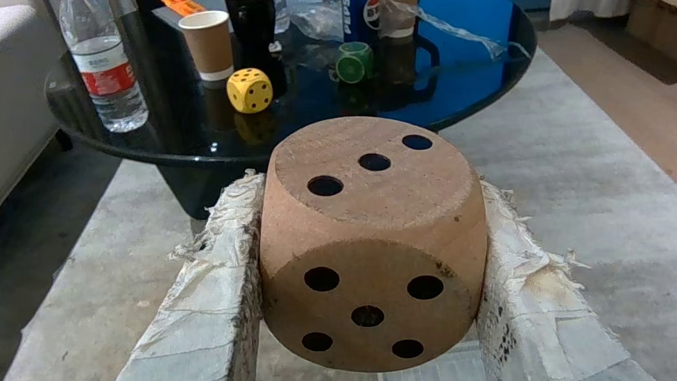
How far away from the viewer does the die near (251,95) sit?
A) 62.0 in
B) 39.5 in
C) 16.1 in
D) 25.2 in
D) 25.2 in
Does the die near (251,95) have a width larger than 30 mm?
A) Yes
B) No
A) Yes
